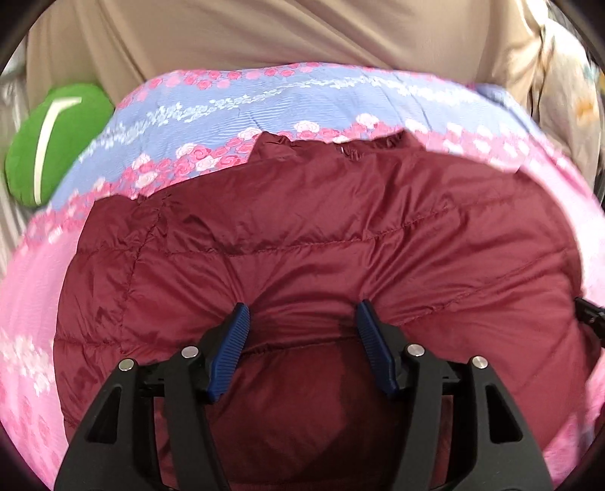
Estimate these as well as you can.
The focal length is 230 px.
Q: is the maroon quilted puffer jacket seen at x=321, y=234 closer than 0.1 metres to the camera
Return a boolean.
A: false
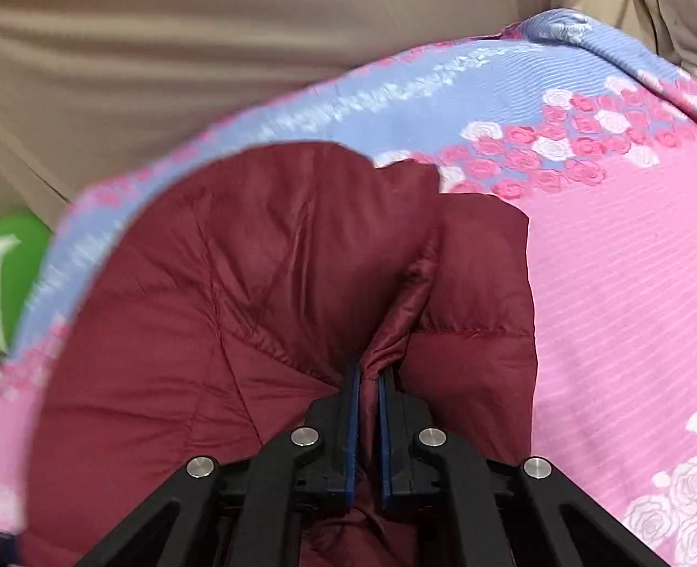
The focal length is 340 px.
Q: is the surface at x=332, y=384 closer than 0.06 metres to the camera
Return a boolean.
A: false
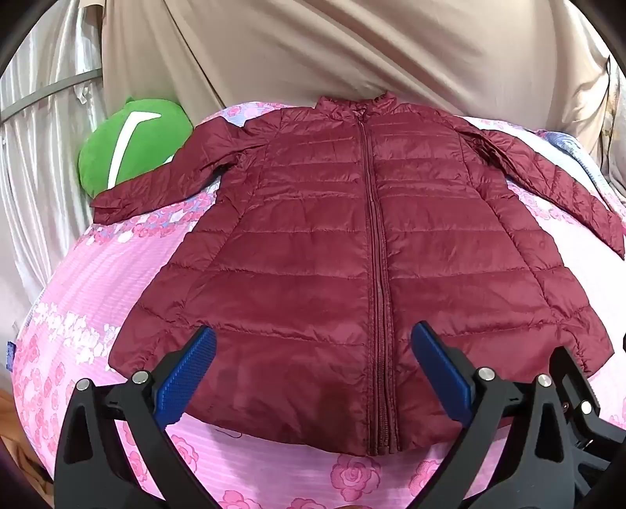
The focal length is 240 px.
Q: is the surface at x=426, y=242 closer than 0.51 metres to the camera
Return a boolean.
A: true
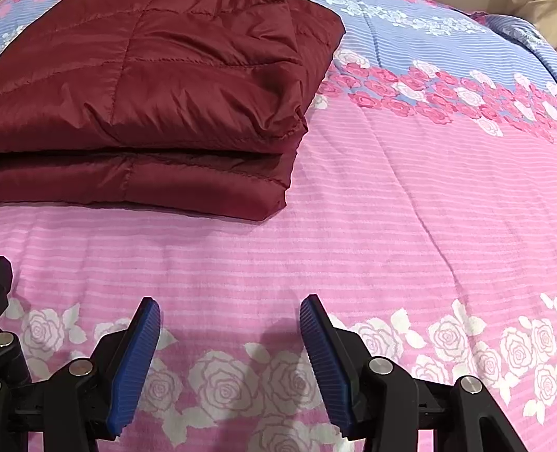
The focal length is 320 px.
Q: is the surface at x=385, y=216 closer than 0.3 metres to the camera
Return a boolean.
A: true
